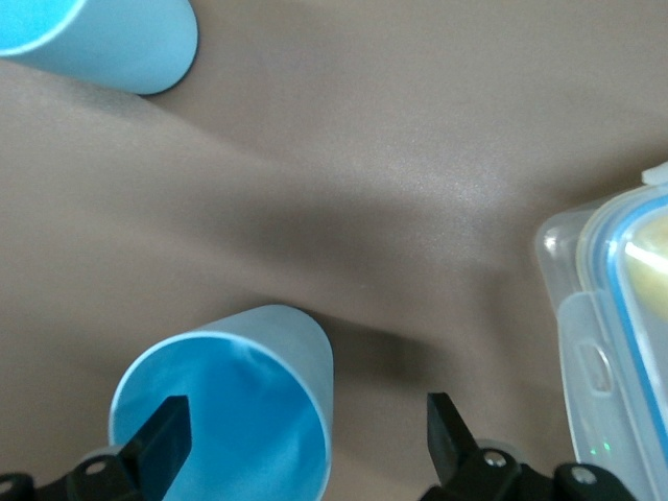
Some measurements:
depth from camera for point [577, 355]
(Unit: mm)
Approx. 198 millimetres.
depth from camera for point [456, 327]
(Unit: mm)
Approx. 208 millimetres.
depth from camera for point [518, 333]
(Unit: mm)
Approx. 205 millimetres.
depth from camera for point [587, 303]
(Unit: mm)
Approx. 193 millimetres.
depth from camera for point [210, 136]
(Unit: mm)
Approx. 213 millimetres.
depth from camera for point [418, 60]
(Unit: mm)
Approx. 198 millimetres.
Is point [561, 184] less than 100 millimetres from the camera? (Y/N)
N.
